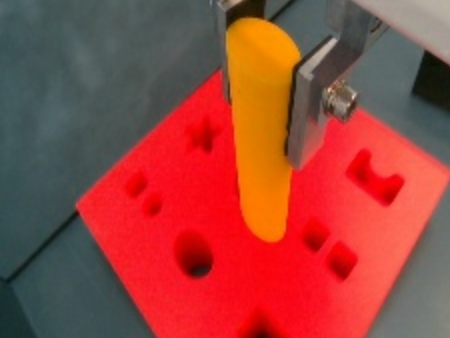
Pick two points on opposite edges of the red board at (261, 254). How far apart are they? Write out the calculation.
Real size ≈ 23.8 cm
Opposite edges: (112, 170), (373, 317)
Size in pixels = √((373 - 112)² + (317 - 170)²) = 300 px
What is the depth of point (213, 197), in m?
0.267
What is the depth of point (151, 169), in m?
0.287
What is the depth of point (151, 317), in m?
0.224
